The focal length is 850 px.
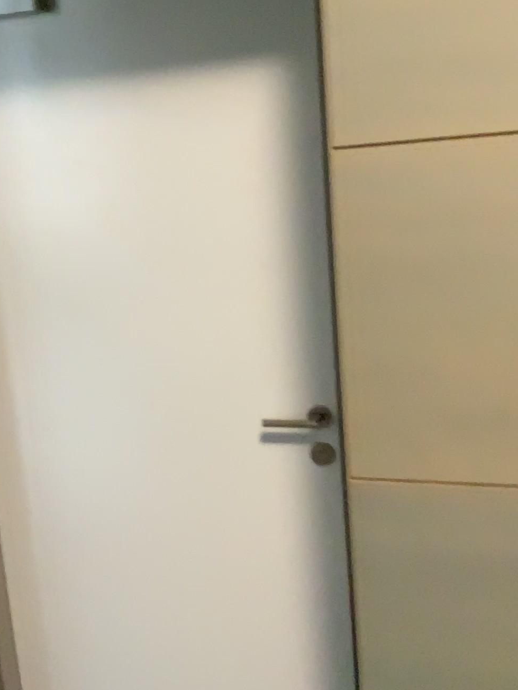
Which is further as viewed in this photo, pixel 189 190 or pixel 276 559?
pixel 276 559

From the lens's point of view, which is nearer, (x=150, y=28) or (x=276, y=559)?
(x=150, y=28)

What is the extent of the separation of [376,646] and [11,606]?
119cm

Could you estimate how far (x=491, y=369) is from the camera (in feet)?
4.08

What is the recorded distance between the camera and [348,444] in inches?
53.7

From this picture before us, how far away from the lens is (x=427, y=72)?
1165mm

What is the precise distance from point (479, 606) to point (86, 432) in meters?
1.04

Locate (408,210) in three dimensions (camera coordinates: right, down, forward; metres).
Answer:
(0.21, -0.19, 1.22)

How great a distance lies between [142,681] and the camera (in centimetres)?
218

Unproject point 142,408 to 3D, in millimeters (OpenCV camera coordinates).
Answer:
(-272, 148, 1982)

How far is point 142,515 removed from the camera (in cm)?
205

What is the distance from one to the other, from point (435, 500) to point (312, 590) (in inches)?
29.5

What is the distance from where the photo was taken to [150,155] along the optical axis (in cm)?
182

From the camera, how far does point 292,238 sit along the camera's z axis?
1.79 meters

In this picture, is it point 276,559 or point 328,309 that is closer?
point 328,309

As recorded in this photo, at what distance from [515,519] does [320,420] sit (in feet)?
2.10

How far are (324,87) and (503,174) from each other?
0.28m

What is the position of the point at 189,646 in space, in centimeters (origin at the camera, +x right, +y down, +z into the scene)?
(-17, 74, 211)

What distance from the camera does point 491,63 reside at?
1.14 m

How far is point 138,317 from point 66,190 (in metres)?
0.33

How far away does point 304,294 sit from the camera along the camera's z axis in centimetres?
182
